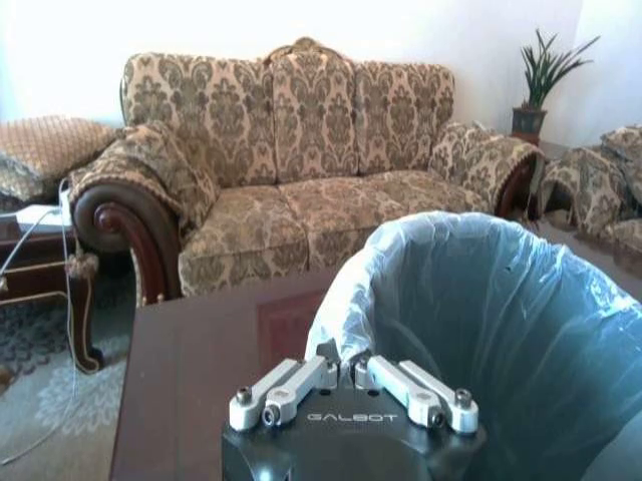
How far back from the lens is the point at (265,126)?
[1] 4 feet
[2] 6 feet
[2]
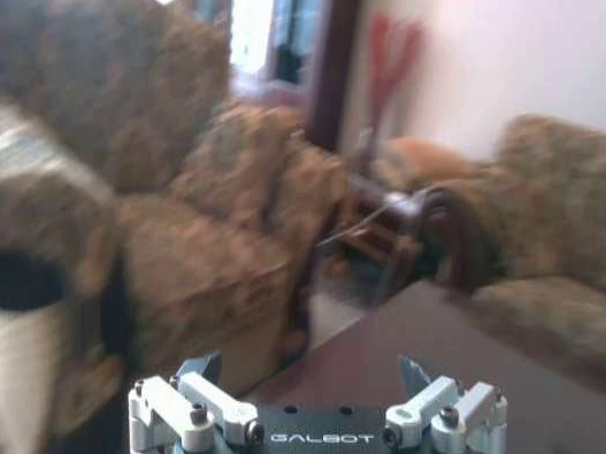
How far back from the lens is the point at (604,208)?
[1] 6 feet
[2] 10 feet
[1]
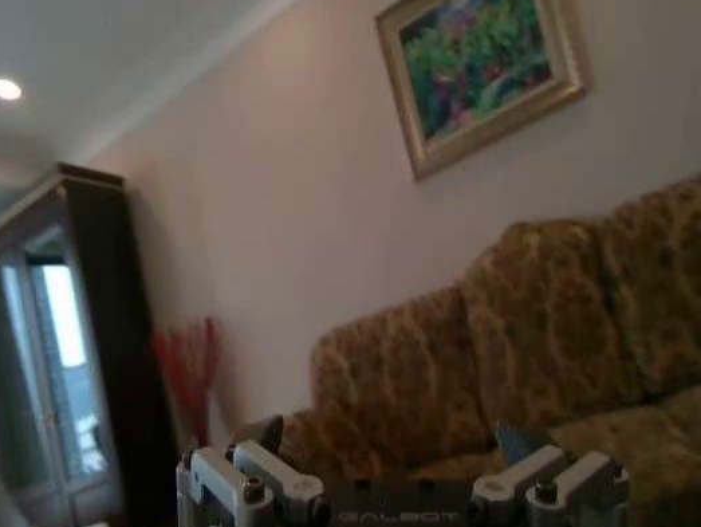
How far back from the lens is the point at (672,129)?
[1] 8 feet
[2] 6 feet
[2]
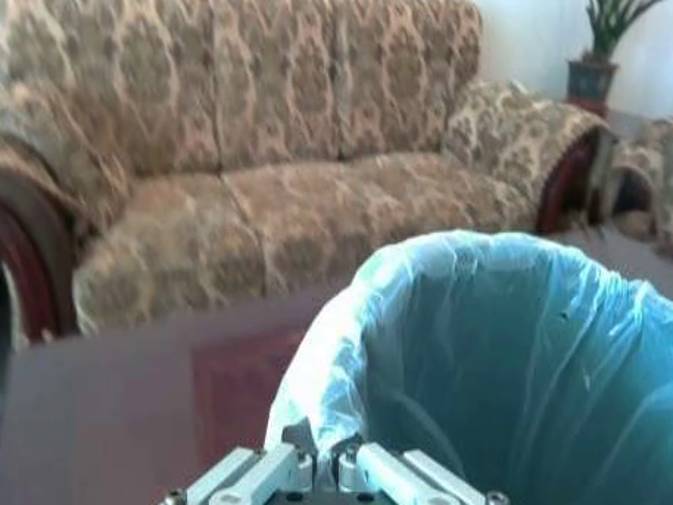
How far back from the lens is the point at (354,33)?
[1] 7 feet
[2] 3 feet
[1]
